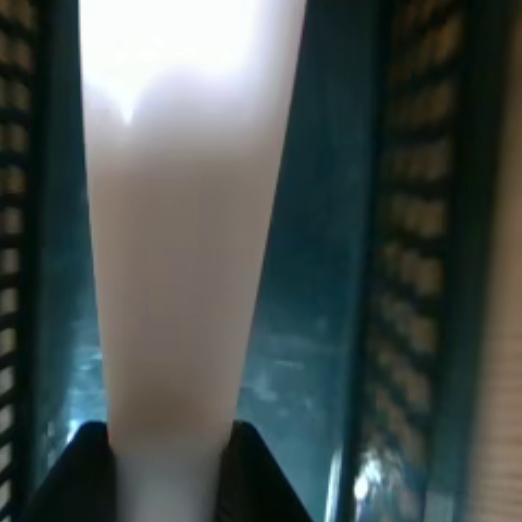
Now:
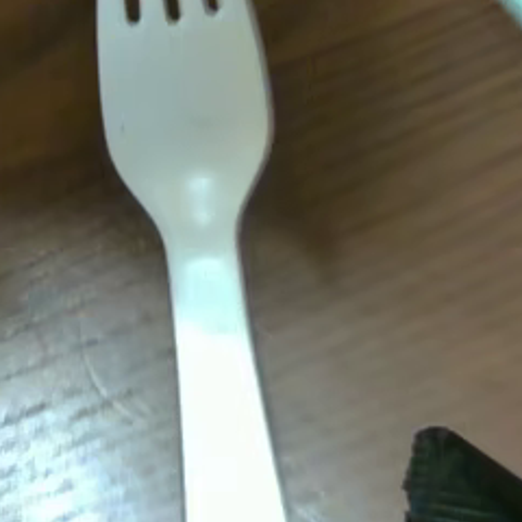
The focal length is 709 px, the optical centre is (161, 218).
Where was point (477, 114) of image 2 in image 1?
out of view
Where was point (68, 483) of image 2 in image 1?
out of view
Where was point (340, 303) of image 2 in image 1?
out of view
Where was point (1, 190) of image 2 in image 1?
out of view
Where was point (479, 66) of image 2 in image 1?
out of view
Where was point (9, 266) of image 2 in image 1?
out of view
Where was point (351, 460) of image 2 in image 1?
out of view
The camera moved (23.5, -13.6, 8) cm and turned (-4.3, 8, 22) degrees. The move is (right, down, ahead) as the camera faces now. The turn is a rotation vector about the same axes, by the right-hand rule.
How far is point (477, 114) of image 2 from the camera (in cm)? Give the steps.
In image 1: out of view, so can't triangulate
Estimated depth ≈ 12.2 cm
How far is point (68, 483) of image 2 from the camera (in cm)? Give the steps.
In image 1: out of view, so can't triangulate
Estimated depth ≈ 13.3 cm
